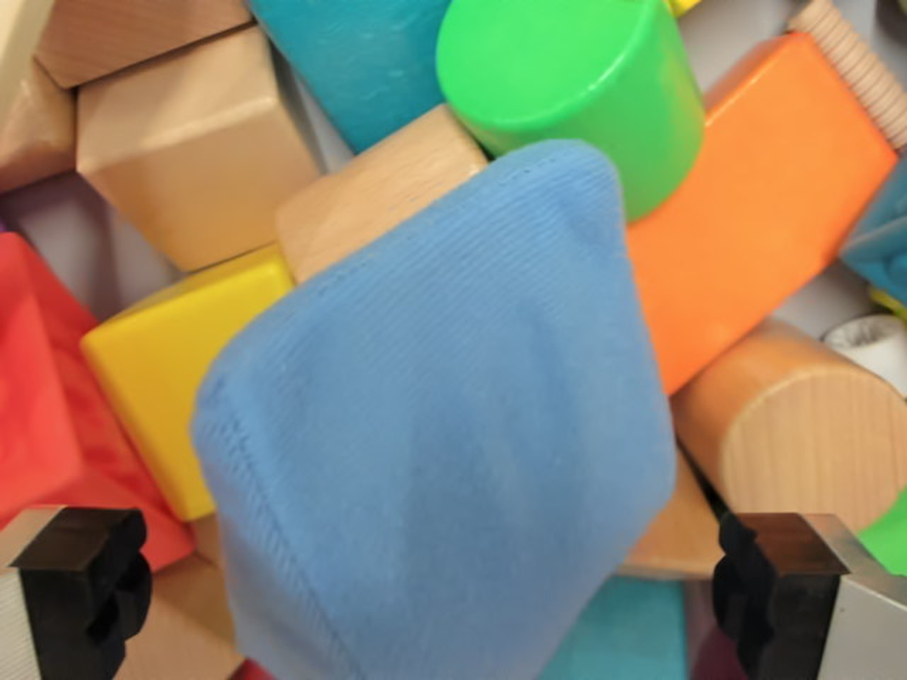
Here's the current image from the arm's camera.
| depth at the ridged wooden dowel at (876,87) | 156 millimeters |
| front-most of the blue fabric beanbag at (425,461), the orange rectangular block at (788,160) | The blue fabric beanbag |
